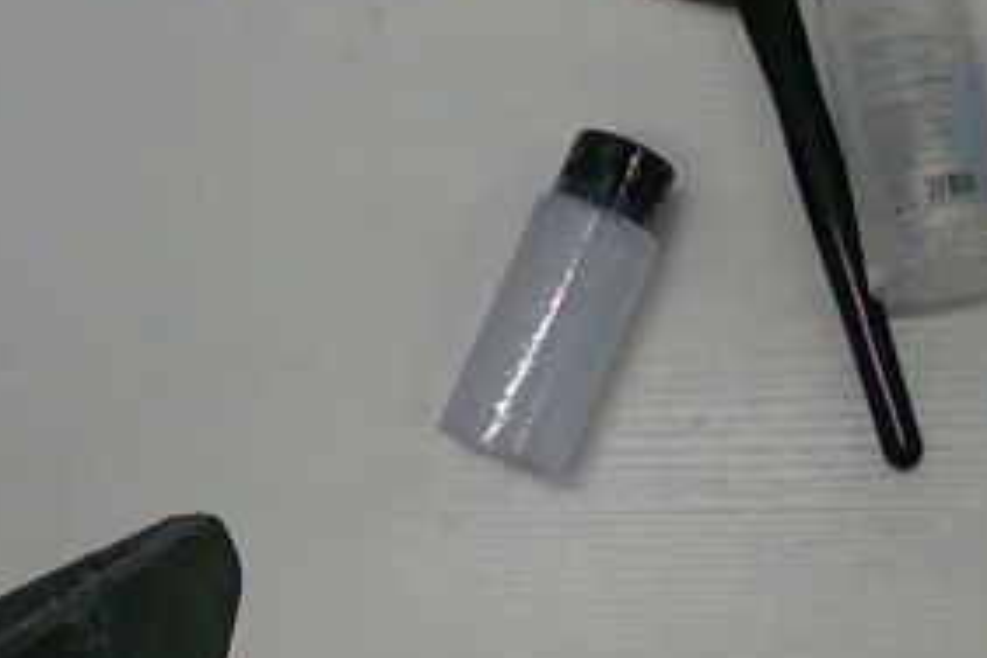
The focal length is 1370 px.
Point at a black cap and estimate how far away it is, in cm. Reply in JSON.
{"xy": [610, 169], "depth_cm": 35.7}
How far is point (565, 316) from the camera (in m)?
0.353
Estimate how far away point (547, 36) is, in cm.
39.7
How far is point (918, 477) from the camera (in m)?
0.363
